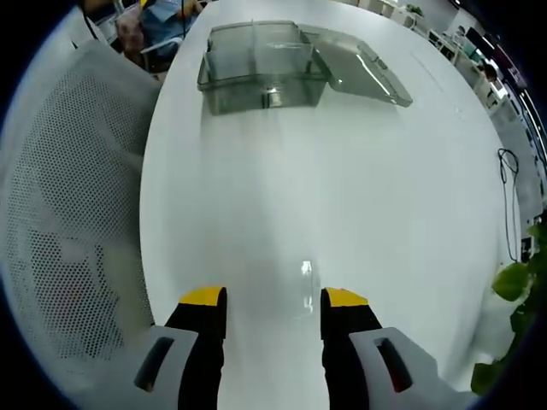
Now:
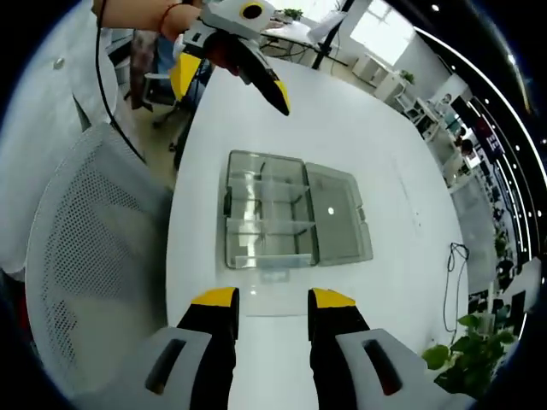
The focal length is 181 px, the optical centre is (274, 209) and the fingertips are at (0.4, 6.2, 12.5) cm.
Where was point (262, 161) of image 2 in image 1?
[249, 32]
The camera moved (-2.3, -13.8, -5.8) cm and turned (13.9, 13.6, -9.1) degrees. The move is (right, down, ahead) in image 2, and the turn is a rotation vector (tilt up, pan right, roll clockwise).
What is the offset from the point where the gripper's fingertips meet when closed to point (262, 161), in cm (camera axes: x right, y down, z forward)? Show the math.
Same point in image 1: (249, 32)
Lens distortion: too large to triangulate
Depth ≈ 26.3 cm
Right of the camera = (x - centre x) × depth / focal length = (262 - 274) × 26.3 / 181 = -1.7 cm
Down from the camera = (y - centre y) × depth / focal length = (161 - 209) × 26.3 / 181 = -7.0 cm
Offset = (right, down, depth) - fingertips = (-1.7, -7.0, 26.3) - (0.4, 6.2, 12.5) = (-2.1, -13.2, 13.8) cm
Is that point where the fingertips would close? no
